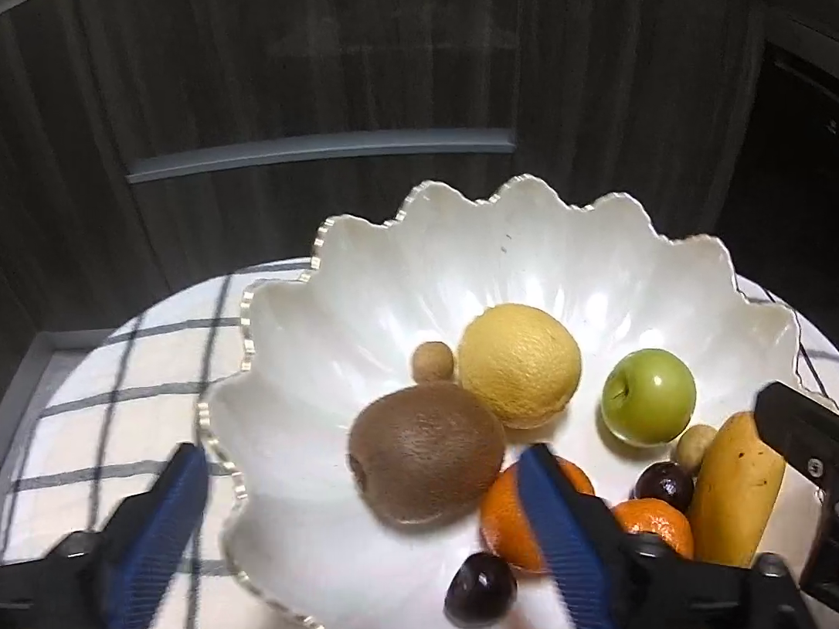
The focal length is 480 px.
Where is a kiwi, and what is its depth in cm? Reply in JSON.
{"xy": [426, 456], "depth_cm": 16.9}
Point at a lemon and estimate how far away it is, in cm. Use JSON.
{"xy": [519, 362], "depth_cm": 19.3}
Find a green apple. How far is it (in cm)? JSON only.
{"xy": [647, 395], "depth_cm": 18.5}
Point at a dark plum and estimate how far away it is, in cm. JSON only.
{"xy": [479, 589], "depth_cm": 14.5}
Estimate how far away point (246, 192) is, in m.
0.688
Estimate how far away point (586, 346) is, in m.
0.259
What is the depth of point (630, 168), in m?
0.646
